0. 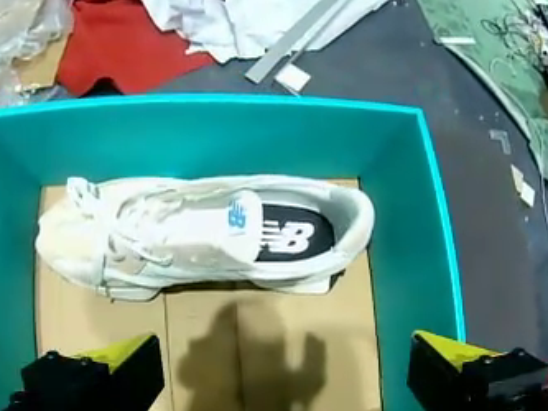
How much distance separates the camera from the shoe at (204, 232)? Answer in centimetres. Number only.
24

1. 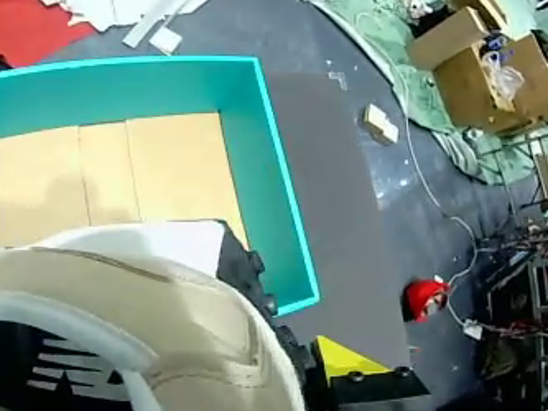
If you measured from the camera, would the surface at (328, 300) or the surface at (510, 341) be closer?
surface at (328, 300)

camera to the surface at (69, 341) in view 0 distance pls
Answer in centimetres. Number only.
28

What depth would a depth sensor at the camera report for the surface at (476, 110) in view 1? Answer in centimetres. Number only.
206

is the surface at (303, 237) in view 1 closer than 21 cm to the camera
Nope.

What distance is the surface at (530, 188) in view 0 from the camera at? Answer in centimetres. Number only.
142

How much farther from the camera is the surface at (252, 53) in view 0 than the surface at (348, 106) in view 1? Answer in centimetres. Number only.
68

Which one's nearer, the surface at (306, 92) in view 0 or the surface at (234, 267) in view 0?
surface at (234, 267) in view 0

